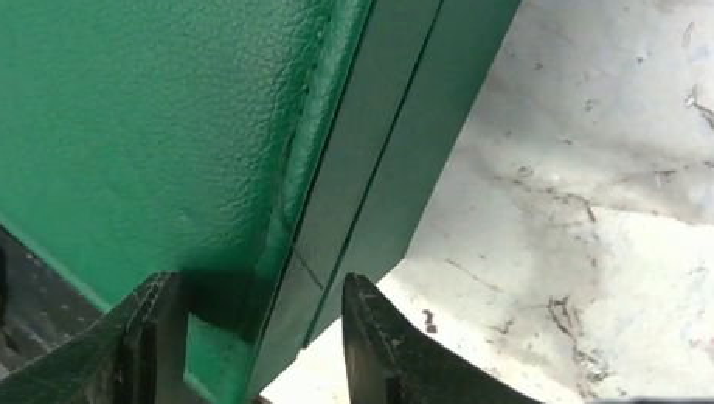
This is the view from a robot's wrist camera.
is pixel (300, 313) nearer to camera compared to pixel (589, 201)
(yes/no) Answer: yes
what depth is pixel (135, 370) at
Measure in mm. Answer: 92 mm
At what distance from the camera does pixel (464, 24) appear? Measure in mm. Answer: 150 mm
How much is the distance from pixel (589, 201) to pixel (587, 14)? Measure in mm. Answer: 50 mm
